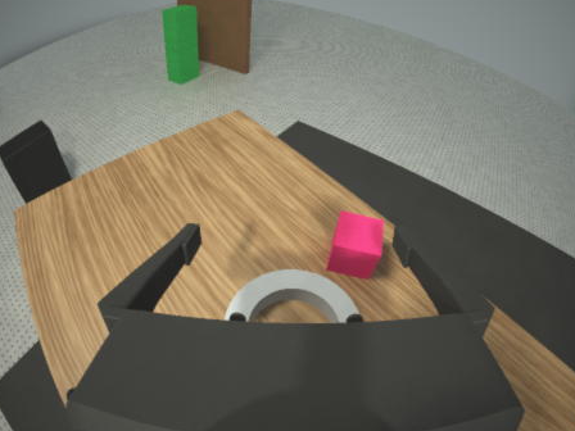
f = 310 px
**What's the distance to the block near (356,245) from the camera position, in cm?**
Around 27.8 cm.

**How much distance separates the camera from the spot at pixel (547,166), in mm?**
Around 1776 mm.

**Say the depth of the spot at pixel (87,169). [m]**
Around 1.376 m.

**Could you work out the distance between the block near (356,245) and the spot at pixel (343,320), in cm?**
Around 6.9 cm.

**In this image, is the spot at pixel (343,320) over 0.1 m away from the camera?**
Yes.

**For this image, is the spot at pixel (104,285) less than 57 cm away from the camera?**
Yes.

